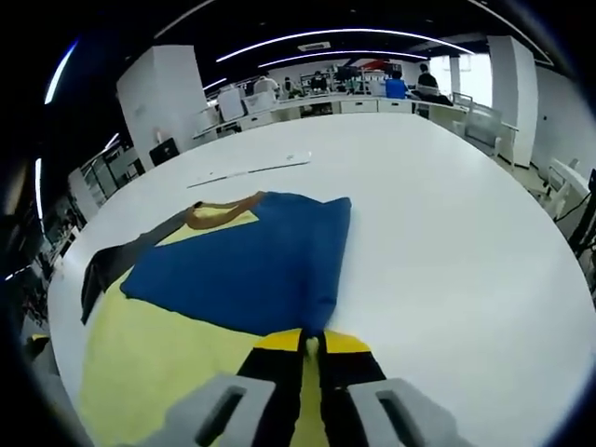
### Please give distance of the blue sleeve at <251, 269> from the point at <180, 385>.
11.7cm.

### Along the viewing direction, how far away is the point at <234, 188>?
31.9cm.

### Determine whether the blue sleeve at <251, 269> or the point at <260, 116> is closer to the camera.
The blue sleeve at <251, 269>.

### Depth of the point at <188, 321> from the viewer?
12.6cm.

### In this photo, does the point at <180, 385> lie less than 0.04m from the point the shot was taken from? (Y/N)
N.

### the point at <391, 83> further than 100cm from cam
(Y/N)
Y.

